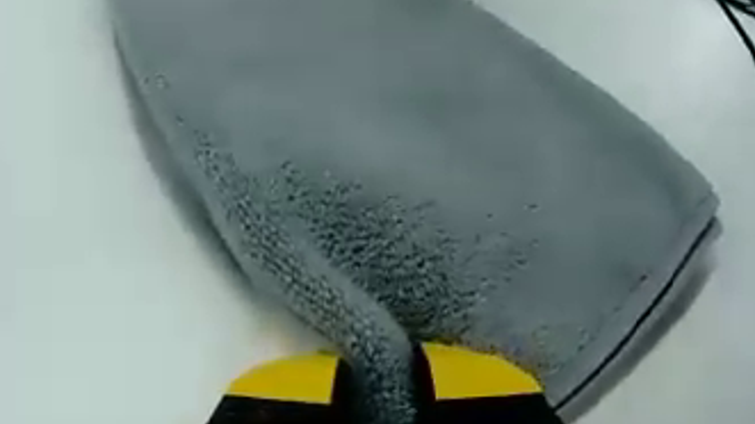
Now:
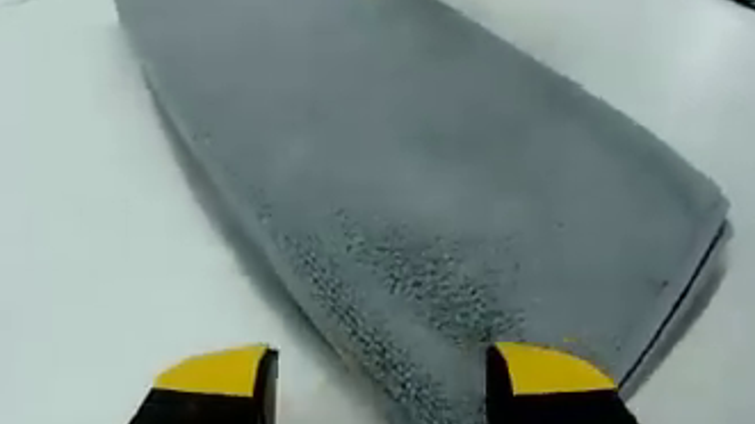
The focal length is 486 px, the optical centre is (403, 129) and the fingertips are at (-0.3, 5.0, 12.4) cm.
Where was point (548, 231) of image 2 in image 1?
[519, 210]
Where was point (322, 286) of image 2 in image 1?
[255, 233]
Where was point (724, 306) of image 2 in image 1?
[709, 305]
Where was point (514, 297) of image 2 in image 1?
[468, 275]
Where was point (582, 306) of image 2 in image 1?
[551, 291]
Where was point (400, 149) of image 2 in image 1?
[368, 111]
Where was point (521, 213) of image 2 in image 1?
[490, 188]
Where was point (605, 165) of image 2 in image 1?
[588, 147]
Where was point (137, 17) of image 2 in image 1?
out of view
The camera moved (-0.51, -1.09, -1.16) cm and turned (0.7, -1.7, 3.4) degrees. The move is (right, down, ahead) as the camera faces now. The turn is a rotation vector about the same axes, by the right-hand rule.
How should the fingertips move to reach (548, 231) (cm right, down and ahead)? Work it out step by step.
Match in image 1: (519, 210)
Lens distortion: too large to triangulate
Estimated depth ≈ 16.8 cm
Right of the camera ≈ 5.3 cm
Down from the camera ≈ 3.7 cm
Offset = (right, down, depth) - fingertips = (5.3, 3.7, 16.8) - (-0.3, 5.0, 12.4) = (5.6, -1.3, 4.4) cm
Would the fingertips close on that exact spot? no
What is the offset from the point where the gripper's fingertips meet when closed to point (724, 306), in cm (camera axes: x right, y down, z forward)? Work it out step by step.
Match in image 1: (709, 305)
Lens distortion: too large to triangulate
Estimated depth ≈ 16.6 cm
Right of the camera ≈ 14.0 cm
Down from the camera ≈ 7.7 cm
Offset = (right, down, depth) - fingertips = (14.0, 7.7, 16.6) - (-0.3, 5.0, 12.4) = (14.3, 2.7, 4.2) cm
Would the fingertips close on that exact spot? no
